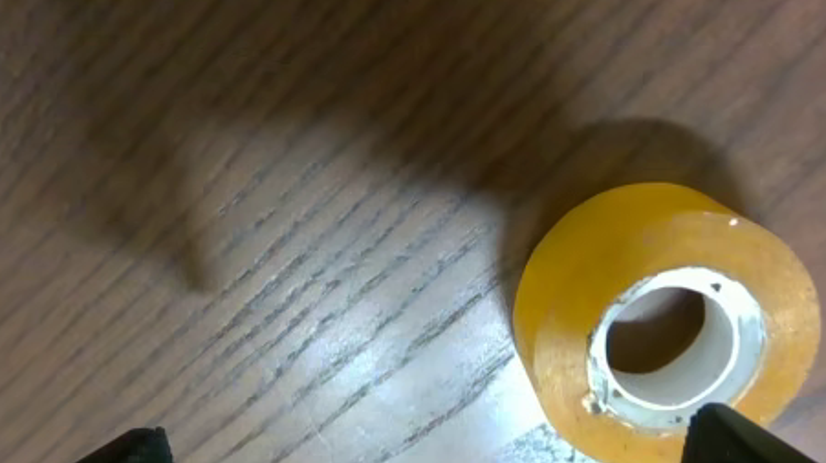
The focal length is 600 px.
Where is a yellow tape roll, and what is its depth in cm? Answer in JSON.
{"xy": [651, 240], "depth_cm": 10.1}
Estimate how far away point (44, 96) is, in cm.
10.6
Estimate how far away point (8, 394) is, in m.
0.129
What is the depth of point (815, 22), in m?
0.106
